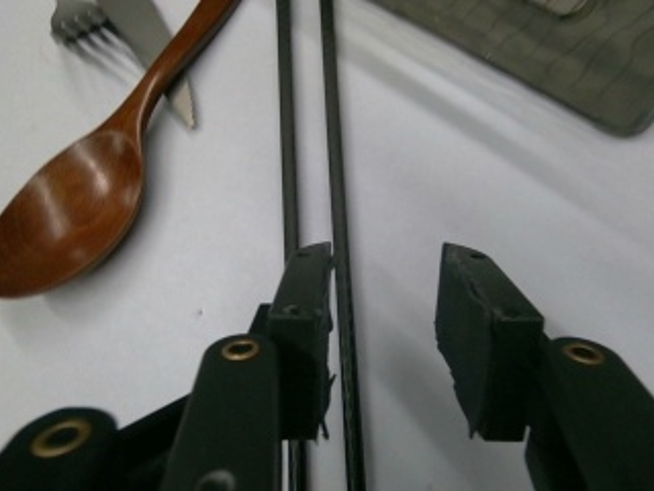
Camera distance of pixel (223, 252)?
14.7 centimeters.
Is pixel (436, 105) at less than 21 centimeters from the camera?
Yes.
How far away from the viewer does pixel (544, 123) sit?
15.8 centimeters.
